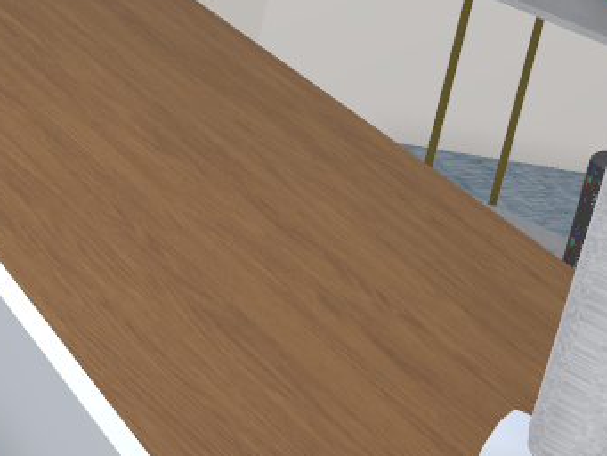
<question>I need the actual distance from the point at 157,419 to the point at 404,444, not the on-screen one. (Unit: m) Return JSON.</question>
<answer>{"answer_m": 0.12}</answer>
<question>How far is the point at 404,444 from me, looking through this camera? (Unit: m) Return JSON.</question>
<answer>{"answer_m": 1.08}</answer>
<question>Can you tell how far the point at 80,161 is from the camera? (Unit: m) Return JSON.</question>
<answer>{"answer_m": 1.34}</answer>
<question>does the point at 157,419 exceed 0.6 m in distance from the camera
Return JSON.</question>
<answer>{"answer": true}</answer>
<question>Can you tell how far the point at 145,72 is from the camera? (Unit: m) Return JSON.</question>
<answer>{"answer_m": 1.51}</answer>
